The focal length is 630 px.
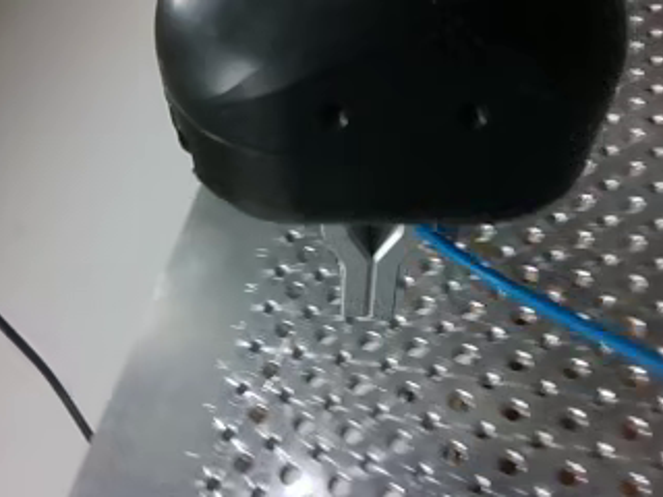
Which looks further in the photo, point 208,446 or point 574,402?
point 208,446

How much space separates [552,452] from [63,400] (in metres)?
0.222

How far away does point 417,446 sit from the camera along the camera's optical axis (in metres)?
0.236

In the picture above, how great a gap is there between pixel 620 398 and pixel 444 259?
8.9cm

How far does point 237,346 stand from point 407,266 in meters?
0.084

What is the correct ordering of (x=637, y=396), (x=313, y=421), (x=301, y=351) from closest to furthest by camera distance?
1. (x=637, y=396)
2. (x=313, y=421)
3. (x=301, y=351)

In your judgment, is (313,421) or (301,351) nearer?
(313,421)

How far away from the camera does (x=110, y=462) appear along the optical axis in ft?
0.865

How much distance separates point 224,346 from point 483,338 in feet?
0.371

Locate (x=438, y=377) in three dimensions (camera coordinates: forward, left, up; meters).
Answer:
(0.253, -0.043, -0.052)

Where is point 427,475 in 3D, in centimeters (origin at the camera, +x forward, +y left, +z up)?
(23.0, -3.5, -8.3)

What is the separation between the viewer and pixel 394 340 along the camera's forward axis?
0.863 feet

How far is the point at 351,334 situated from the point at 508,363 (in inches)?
2.57

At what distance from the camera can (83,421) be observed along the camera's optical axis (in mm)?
291

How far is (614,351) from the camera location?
24.0 centimetres

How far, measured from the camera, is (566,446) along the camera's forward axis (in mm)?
225

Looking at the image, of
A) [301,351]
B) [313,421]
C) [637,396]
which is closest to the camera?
[637,396]

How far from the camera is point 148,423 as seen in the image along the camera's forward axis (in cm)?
27.0

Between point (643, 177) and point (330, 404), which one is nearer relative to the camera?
point (330, 404)

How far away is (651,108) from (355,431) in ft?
0.665

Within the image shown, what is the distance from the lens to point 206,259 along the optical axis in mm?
311

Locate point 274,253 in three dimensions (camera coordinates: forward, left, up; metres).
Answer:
(0.304, 0.028, -0.003)

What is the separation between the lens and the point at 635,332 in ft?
0.795
